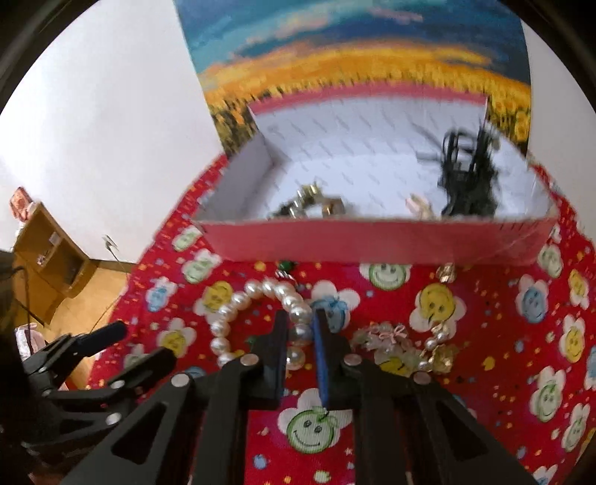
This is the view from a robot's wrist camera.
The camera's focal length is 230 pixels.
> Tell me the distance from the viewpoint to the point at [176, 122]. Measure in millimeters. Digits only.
358
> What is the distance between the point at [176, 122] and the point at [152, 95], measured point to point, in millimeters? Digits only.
89
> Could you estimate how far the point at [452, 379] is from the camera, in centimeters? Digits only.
9.6
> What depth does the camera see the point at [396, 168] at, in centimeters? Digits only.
21.9
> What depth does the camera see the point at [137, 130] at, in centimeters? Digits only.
37.6
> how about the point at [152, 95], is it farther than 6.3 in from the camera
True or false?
true
